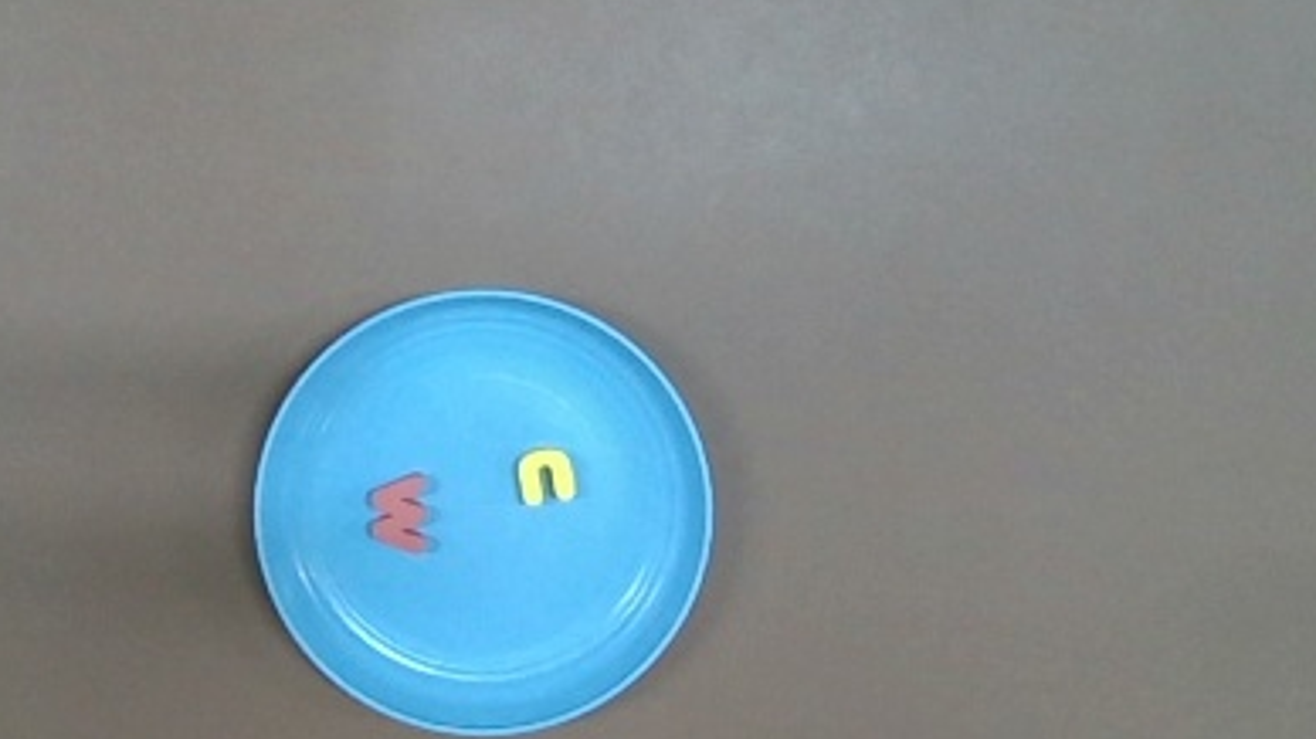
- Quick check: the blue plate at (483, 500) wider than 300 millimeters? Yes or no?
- No
